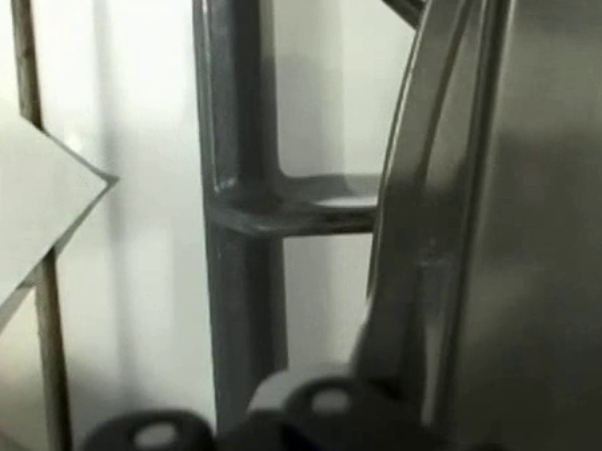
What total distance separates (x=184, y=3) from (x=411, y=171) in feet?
0.339

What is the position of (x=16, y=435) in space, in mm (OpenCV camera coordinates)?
(-82, 62, 321)

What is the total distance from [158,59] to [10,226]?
63mm

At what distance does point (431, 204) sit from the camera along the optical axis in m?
0.235

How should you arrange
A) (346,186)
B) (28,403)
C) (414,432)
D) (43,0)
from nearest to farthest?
(414,432)
(43,0)
(28,403)
(346,186)

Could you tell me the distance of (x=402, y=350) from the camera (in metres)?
0.131

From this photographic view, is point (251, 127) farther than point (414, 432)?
Yes

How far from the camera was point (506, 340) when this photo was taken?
296 mm

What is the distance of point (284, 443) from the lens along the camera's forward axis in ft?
0.383

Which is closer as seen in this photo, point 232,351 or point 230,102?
point 230,102

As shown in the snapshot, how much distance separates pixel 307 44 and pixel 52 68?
78mm

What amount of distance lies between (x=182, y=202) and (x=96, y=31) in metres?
0.056

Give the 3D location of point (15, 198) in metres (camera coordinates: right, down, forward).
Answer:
(-0.079, -0.008, 0.302)

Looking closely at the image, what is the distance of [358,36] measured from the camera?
0.329 meters

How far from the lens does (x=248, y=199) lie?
304mm

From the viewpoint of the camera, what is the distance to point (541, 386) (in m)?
0.300

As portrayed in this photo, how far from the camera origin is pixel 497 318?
0.295 m

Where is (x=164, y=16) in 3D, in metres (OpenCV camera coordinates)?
(-0.039, -0.062, 0.299)

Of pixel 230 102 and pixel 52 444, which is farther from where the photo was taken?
pixel 52 444

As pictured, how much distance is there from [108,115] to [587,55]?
0.142 m

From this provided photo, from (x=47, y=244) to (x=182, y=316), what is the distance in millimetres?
46

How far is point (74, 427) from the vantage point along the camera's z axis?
32.7 cm

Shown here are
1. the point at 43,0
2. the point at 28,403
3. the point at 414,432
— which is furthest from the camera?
the point at 28,403
